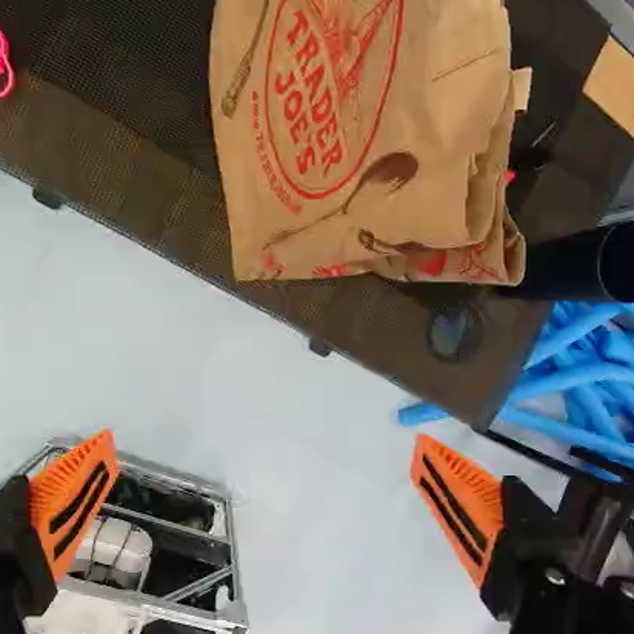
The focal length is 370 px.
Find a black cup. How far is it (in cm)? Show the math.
Pixel: (577, 257)
Edges: (579, 233), (579, 299)
Size in the image = 299 - 233 = 66 px
Real size ~ 7.4 cm
Depth = focal length * real size / size in the image = 370 * 7.4 / 66 = 41.5 cm
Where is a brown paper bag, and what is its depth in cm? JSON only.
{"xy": [362, 94], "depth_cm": 27.3}
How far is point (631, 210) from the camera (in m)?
0.815
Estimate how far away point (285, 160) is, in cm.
37.4
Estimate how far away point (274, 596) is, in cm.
125.8
